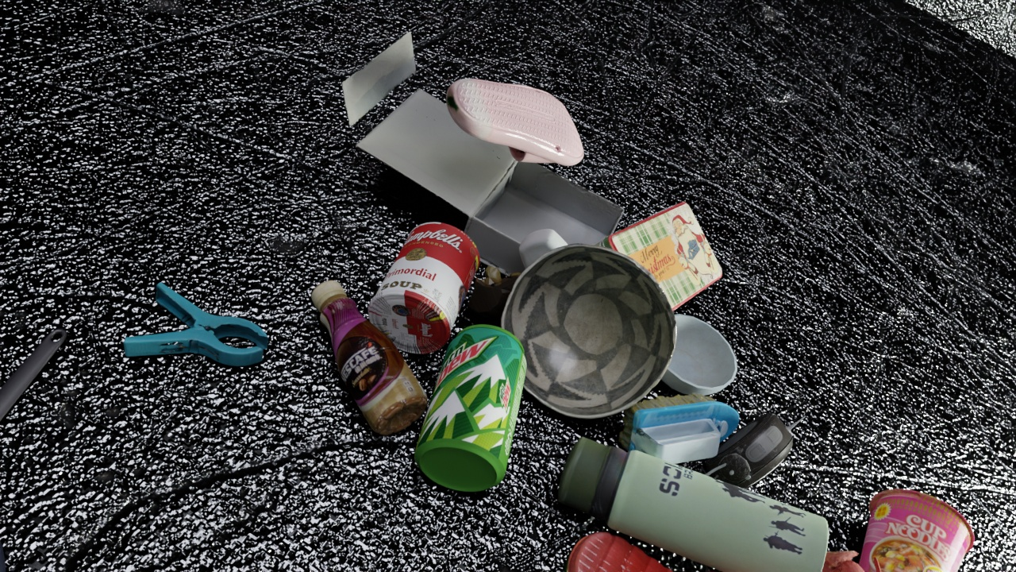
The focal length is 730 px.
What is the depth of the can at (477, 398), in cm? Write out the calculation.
Endpoints: (497, 327), (452, 489)
Actual span ≈ 16.1 cm
Apparent span = √((497 − 452)² + (489 − 327)²) = 168 px
Distance = focal length × actual span / apparent span = 730 × 16.1 / 168 = 70.0 cm
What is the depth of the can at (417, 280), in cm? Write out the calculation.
Endpoints: (463, 231), (397, 347)
Actual span ≈ 14.1 cm
Apparent span = √((463 − 397)² + (347 − 231)²) = 133 px
Distance = focal length × actual span / apparent span = 730 × 14.1 / 133 = 77.4 cm
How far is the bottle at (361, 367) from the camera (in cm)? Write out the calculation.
Endpoints: (320, 283), (407, 427)
Actual span ≈ 16.4 cm
Apparent span = √((407 − 320)² + (427 − 283)²) = 168 px
Distance = focal length × actual span / apparent span = 730 × 16.4 / 168 = 71.3 cm
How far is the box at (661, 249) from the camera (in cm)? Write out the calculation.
Endpoints: (641, 220), (685, 303)
Actual span ≈ 11.5 cm
Apparent span = √((685 − 641)² + (303 − 220)²) = 94 px
Distance = focal length × actual span / apparent span = 730 × 11.5 / 94 = 89.3 cm
